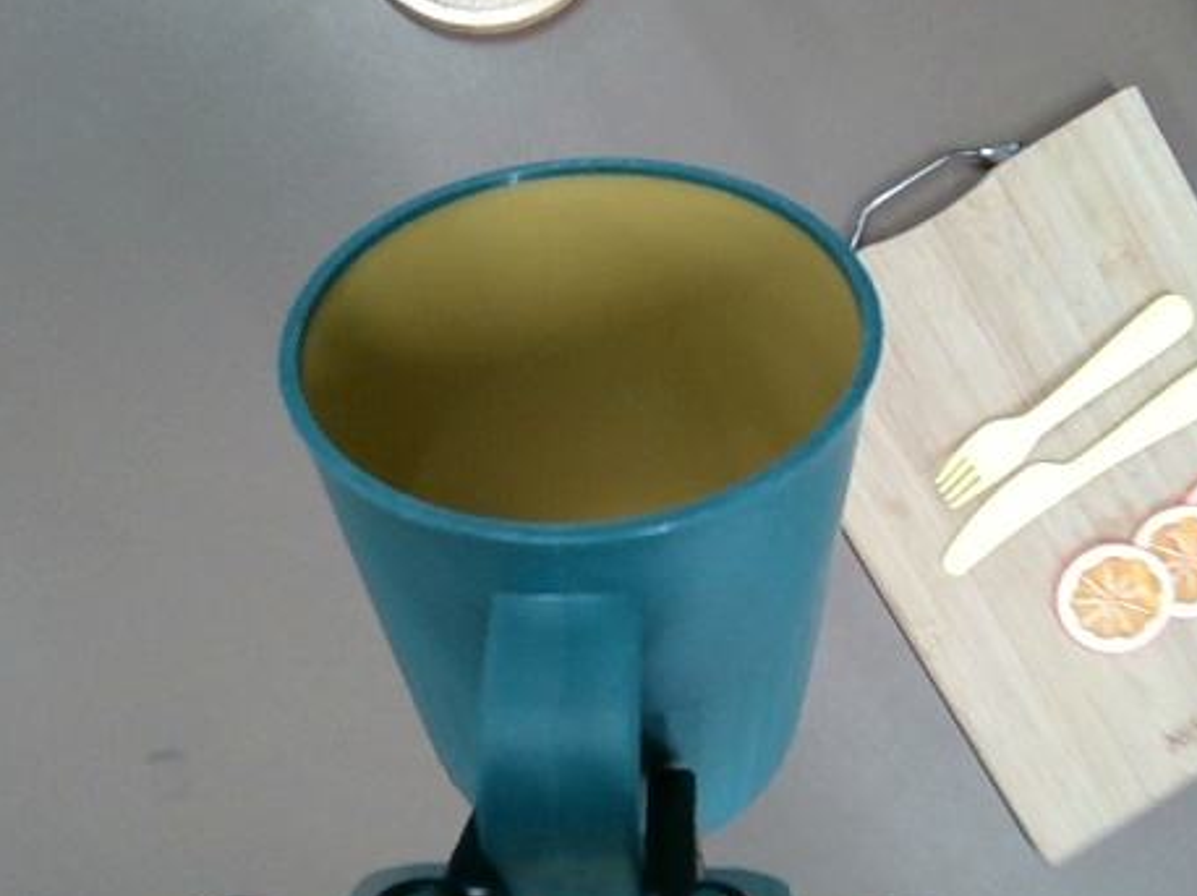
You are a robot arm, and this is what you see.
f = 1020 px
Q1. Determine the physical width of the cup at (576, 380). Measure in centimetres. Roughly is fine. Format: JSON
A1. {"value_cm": 7}

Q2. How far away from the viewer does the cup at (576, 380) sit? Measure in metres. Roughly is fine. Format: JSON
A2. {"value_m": 0.18}

